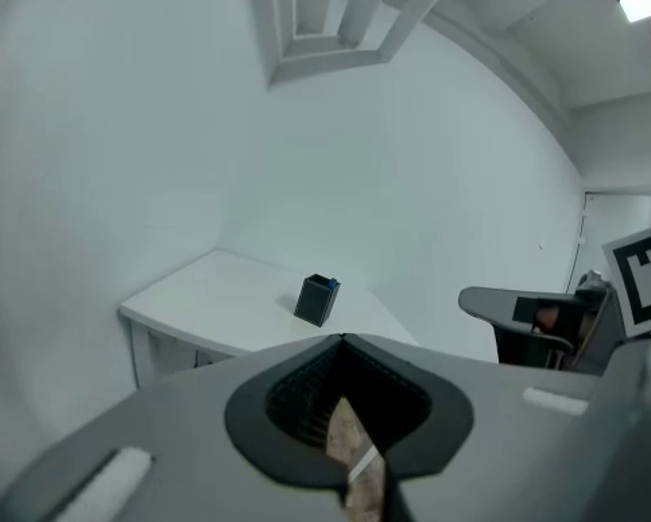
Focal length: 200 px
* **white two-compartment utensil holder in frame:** no
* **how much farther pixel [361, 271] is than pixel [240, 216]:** 13.6 cm
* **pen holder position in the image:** [318, 300]
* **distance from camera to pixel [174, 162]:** 42.6 cm
